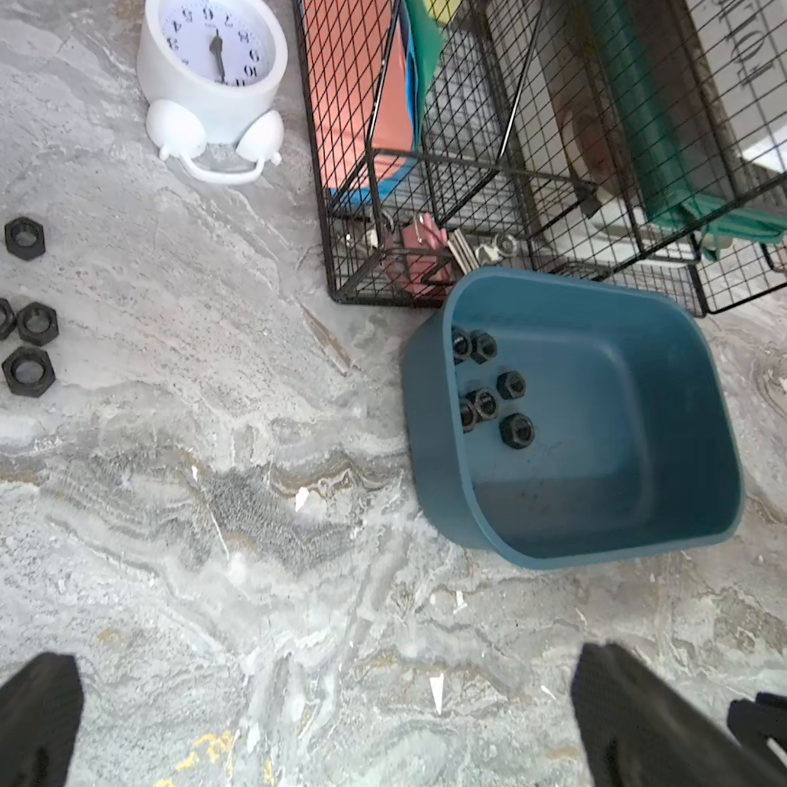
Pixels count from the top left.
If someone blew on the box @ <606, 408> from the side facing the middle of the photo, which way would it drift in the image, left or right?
right
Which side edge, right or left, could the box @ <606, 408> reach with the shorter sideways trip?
right
